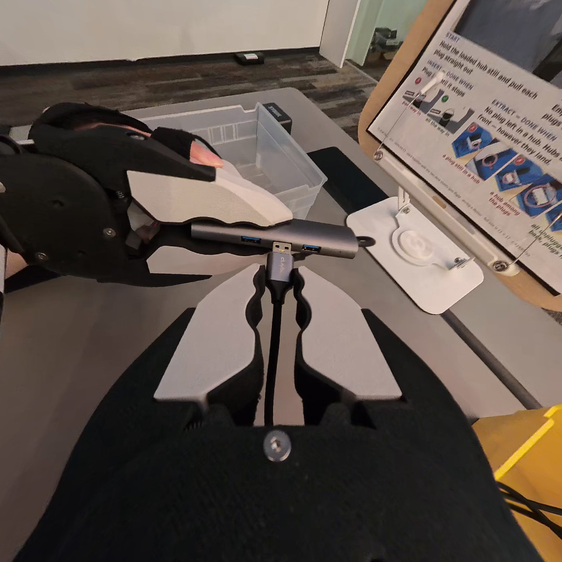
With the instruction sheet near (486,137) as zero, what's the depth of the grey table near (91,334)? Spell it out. five centimetres
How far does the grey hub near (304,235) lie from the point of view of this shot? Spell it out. fifteen centimetres
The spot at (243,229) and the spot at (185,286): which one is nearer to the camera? the spot at (243,229)
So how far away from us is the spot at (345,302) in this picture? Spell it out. ten centimetres
